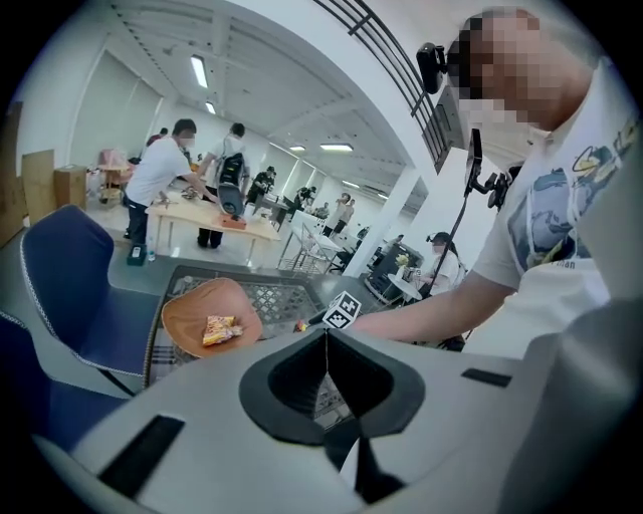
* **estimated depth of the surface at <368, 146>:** 2.899 metres
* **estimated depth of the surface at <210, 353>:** 0.266 metres
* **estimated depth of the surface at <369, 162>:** 3.635 metres
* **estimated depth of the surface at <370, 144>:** 2.781 metres
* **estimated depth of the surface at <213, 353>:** 0.274 metres
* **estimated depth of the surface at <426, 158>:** 2.256 metres
